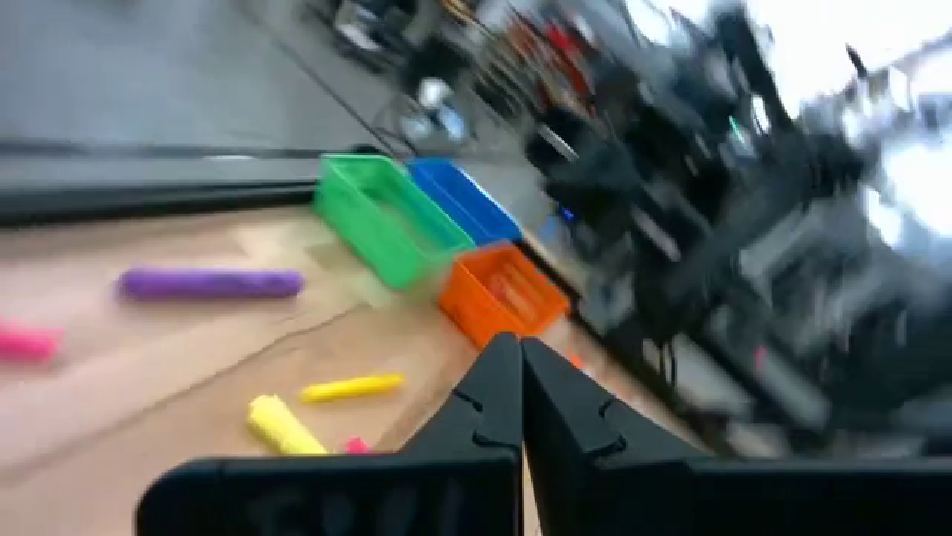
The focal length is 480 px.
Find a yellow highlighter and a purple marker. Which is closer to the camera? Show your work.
Yellow highlighter: pixel (375, 384), depth ≈ 35.5 cm
Purple marker: pixel (146, 283), depth ≈ 29.0 cm
Comparison: 29.0 < 35.5
Answer: purple marker
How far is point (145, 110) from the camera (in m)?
1.829
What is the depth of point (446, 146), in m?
3.225
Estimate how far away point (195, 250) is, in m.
0.353
